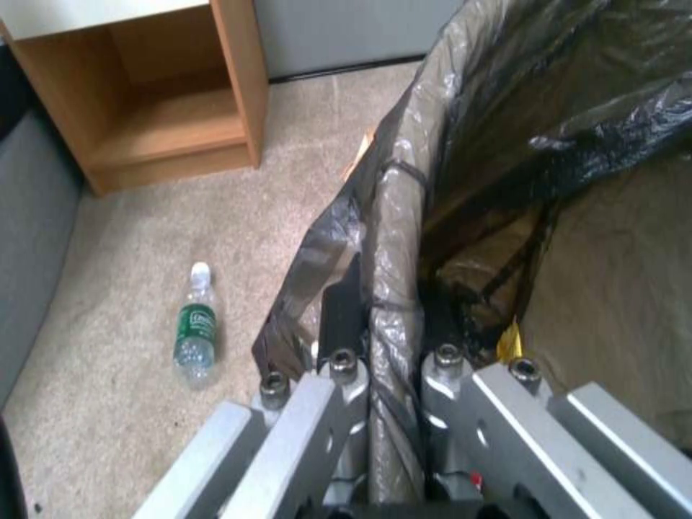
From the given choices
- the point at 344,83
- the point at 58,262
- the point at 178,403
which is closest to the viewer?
the point at 178,403

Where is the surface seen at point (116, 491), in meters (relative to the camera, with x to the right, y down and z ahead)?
(-0.327, 0.246, 0.502)

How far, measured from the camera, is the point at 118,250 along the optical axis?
0.759 metres

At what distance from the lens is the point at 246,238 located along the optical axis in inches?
28.75

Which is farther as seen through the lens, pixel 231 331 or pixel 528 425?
pixel 231 331

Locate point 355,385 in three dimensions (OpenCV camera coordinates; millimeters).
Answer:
(3, 26, 98)

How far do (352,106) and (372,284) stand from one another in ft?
2.917

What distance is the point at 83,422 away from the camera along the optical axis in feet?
1.839

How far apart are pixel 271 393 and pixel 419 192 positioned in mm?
65

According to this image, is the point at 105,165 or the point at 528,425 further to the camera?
the point at 105,165

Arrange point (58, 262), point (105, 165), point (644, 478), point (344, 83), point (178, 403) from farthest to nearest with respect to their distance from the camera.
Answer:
point (344, 83)
point (105, 165)
point (58, 262)
point (178, 403)
point (644, 478)

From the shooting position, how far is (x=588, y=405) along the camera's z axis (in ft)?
0.259

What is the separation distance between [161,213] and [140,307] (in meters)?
0.205

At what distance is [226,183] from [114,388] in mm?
407

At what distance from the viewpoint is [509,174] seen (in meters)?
0.183

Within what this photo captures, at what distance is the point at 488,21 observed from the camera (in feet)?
0.415

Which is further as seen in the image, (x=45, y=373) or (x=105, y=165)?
(x=105, y=165)

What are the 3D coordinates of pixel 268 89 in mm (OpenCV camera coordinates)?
(-222, -371, 1021)

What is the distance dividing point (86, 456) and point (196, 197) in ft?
1.470

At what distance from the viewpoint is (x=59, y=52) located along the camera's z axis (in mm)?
742

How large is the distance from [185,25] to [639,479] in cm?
112.5

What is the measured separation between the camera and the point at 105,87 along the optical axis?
876 mm

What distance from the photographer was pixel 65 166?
78.6cm
